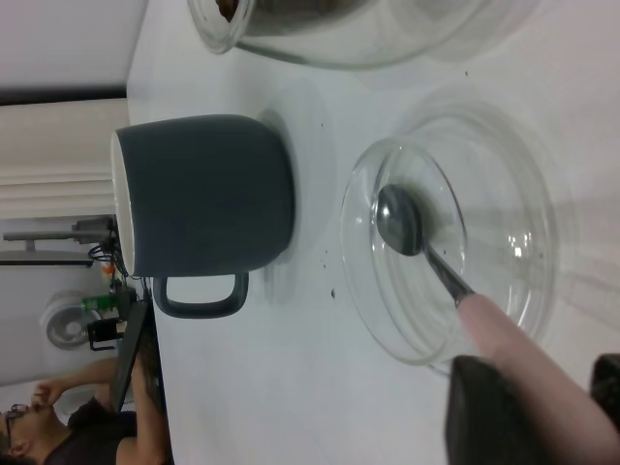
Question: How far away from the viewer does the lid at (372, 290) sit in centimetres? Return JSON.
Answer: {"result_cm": 25.8}

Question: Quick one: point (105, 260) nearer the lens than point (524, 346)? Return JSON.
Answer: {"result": false}

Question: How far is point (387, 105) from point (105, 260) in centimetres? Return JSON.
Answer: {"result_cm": 203.8}

